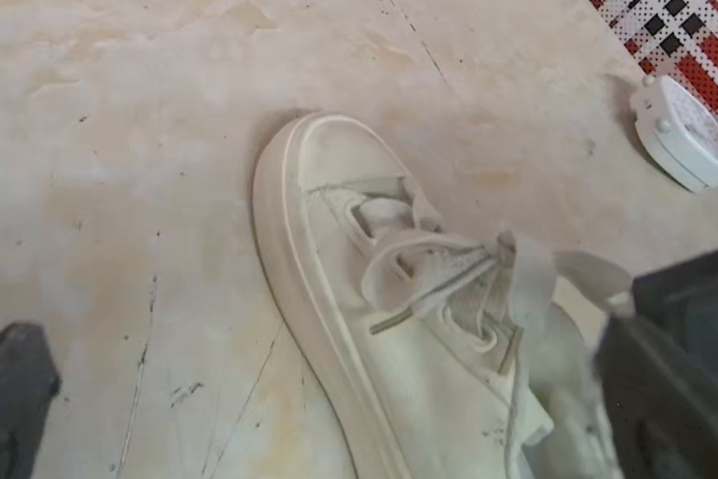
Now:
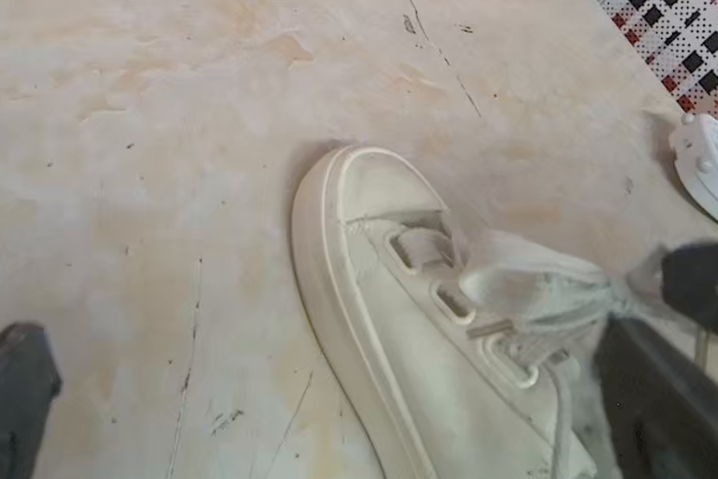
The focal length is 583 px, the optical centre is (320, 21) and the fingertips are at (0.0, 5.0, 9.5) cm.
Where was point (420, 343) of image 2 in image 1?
[380, 310]
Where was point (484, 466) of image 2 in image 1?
[441, 428]
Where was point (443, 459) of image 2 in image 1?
[401, 422]
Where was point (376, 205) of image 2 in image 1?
[338, 174]
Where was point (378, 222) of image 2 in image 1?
[339, 191]
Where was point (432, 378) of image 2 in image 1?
[390, 345]
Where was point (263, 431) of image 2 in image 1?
[223, 403]
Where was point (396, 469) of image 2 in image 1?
[356, 432]
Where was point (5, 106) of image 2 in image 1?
out of view
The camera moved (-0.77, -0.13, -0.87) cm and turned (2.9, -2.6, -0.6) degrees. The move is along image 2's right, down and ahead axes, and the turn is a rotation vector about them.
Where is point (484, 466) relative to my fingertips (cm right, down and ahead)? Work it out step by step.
Same point in image 1: (441, 428)
Lens distortion: small
Corrected for the turn = (441, 428) rotated by (-2.9, 2.6, 0.6) degrees = (469, 480)
Disparity in x = 469 − 484 = -15 px
Pixels from centre = 469 − 320 = 149 px
Depth = (focal length × move right − pixels from centre × move ahead) ÷ disparity = (583 × (-0.77) − 149 × (-0.87)) ÷ (-15) = (-448.91 − (-129.63)) ÷ (-15) = -319.28 ÷ (-15) = 21.3 cm
Right of the camera ≈ 6.0 cm
Down from the camera ≈ 15.2 cm
Offset = (right, down, depth) − fingertips = (6.0, 15.2, 21.3) − (0.0, 5.0, 9.5) = (6.0, 10.2, 11.8) cm
Would the fingertips close on that exact spot? no
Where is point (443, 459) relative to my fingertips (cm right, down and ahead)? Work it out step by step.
Same point in image 1: (401, 422)
Lens distortion: small
Corrected for the turn = (401, 422) rotated by (-2.9, 2.6, 0.6) degrees = (427, 471)
Disparity in x = 427 − 443 = -16 px
Pixels from centre = 427 − 320 = 107 px
Depth = (focal length × move right − pixels from centre × move ahead) ÷ disparity = (583 × (-0.77) − 107 × (-0.87)) ÷ (-16) = (-448.91 − (-93.09)) ÷ (-16) = -355.82 ÷ (-16) = 22.2 cm
Right of the camera ≈ 4.6 cm
Down from the camera ≈ 15.6 cm
Offset = (right, down, depth) − fingertips = (4.6, 15.6, 22.2) − (0.0, 5.0, 9.5) = (4.6, 10.6, 12.7) cm
Would the fingertips close on that exact spot? no
